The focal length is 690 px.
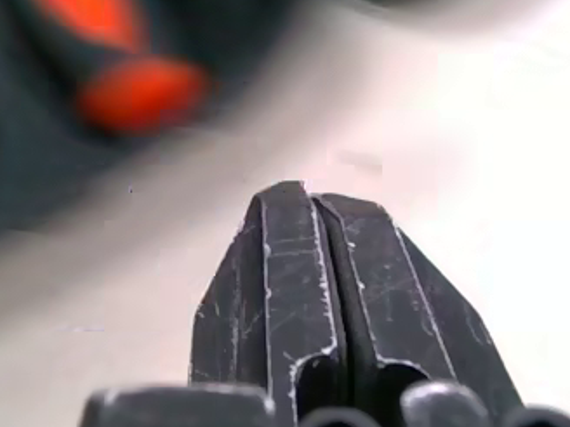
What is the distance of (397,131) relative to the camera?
0.17 m

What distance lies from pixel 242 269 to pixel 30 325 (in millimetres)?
84

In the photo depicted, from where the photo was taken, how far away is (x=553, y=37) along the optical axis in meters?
0.19

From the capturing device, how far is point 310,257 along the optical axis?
7.6 cm

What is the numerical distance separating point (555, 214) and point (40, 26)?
128mm

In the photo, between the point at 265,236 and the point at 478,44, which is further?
the point at 478,44

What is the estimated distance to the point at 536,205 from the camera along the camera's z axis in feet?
0.57

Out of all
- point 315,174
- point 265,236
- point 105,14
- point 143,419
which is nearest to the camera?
point 143,419

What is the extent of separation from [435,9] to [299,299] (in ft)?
0.46

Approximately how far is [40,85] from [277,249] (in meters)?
0.08

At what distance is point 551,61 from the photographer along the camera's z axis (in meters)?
0.19

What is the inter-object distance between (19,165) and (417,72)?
0.10m

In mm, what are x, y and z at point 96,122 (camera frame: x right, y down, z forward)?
(-38, -19, 140)

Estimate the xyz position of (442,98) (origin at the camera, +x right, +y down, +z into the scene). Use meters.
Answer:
(0.041, -0.030, 0.179)

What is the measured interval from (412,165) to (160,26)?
0.225 ft

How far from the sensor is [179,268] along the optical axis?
153 millimetres

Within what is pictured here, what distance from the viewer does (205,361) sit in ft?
0.22

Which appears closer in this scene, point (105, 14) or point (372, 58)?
point (105, 14)

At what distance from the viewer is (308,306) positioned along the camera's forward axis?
0.226ft

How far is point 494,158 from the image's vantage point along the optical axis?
17.6 centimetres

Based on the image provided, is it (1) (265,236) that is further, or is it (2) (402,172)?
(2) (402,172)

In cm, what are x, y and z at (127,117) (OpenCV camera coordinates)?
(-3.2, -2.0, 14.0)

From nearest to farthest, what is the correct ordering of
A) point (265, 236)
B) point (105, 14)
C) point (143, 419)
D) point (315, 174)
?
1. point (143, 419)
2. point (265, 236)
3. point (105, 14)
4. point (315, 174)
